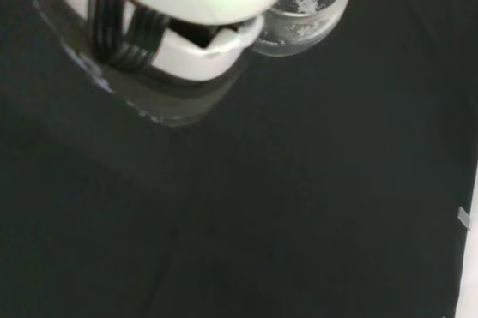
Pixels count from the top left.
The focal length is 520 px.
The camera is 307 mm above the table.
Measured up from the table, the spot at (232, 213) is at 0 mm.
